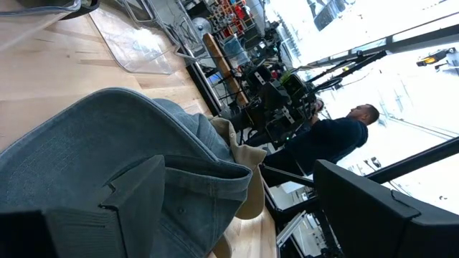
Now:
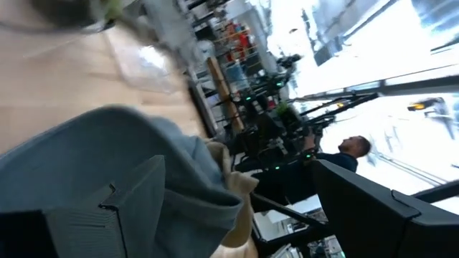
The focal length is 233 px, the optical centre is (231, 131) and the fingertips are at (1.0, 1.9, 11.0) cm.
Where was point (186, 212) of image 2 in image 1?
[196, 188]
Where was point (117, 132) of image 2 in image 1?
[118, 115]
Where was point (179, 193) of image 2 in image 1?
[186, 171]
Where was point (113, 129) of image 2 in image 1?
[114, 112]
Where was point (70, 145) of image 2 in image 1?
[71, 134]
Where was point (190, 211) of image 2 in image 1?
[200, 187]
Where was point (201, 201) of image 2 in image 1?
[210, 176]
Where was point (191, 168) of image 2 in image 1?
[197, 145]
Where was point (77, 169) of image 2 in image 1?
[84, 156]
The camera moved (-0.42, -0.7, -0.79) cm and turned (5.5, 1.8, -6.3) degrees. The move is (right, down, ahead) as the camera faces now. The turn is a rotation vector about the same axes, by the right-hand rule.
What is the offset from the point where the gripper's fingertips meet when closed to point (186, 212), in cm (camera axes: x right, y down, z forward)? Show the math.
Match in image 1: (196, 188)
Lens distortion: small
Corrected for the turn = (196, 188) rotated by (-5.5, -1.8, 6.3) degrees = (180, 208)
Parallax in x = 180 − 186 = -6 px, too small to triangulate
Depth ≈ 25.1 cm
Right of the camera = (x − centre x) × depth ÷ focal length = (186 − 231) × 25.1 ÷ 233 = -4.8 cm
Down from the camera = (y − centre y) × depth ÷ focal length = (212 − 131) × 25.1 ÷ 233 = 8.7 cm
Offset = (right, down, depth) − fingertips = (-4.8, 8.7, 25.1) − (1.0, 1.9, 11.0) = (-5.8, 6.8, 14.1) cm
Would the fingertips close on that exact spot? no
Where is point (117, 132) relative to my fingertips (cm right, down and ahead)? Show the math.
Match in image 1: (118, 115)
Lens distortion: small
Corrected for the turn = (118, 115) rotated by (-5.5, -1.8, 6.3) degrees = (111, 124)
Parallax in y = 124 − 132 = -8 px, too small to triangulate
Depth ≈ 23.1 cm
Right of the camera = (x − centre x) × depth ÷ focal length = (117 − 231) × 23.1 ÷ 233 = -11.3 cm
Down from the camera = (y − centre y) × depth ÷ focal length = (132 − 131) × 23.1 ÷ 233 = 0.1 cm
Offset = (right, down, depth) − fingertips = (-11.3, 0.1, 23.1) − (1.0, 1.9, 11.0) = (-12.3, -1.8, 12.1) cm
Would the fingertips close on that exact spot? no
